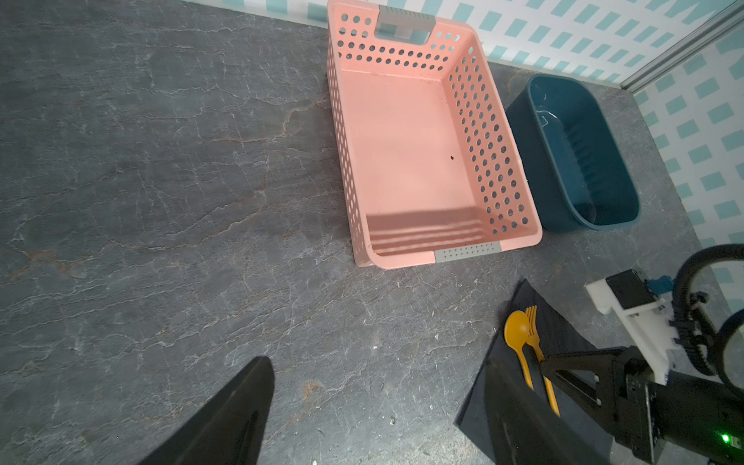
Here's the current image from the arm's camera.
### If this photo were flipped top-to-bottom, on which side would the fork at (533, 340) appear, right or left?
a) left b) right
b)

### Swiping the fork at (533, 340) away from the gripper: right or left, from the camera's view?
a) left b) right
b)

